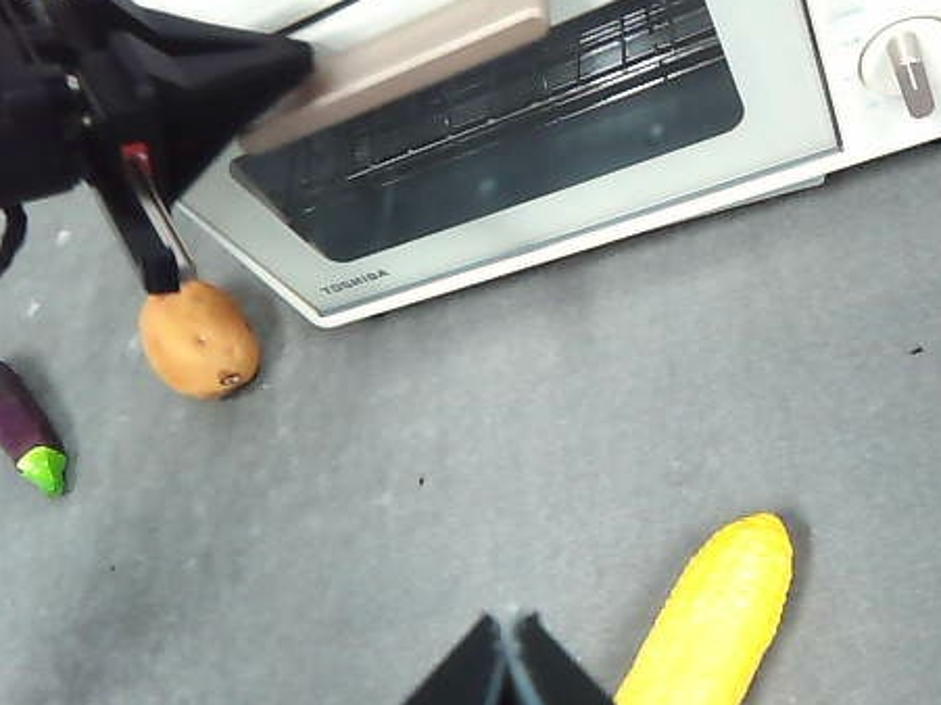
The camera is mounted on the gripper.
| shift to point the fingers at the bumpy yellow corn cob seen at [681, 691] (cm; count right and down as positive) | [6.2, 13.4] |
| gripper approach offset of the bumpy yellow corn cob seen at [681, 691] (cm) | 17.6 |
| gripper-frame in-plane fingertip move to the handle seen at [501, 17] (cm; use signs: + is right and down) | [-0.4, -9.5] |
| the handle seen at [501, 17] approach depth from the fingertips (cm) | 24.5 |
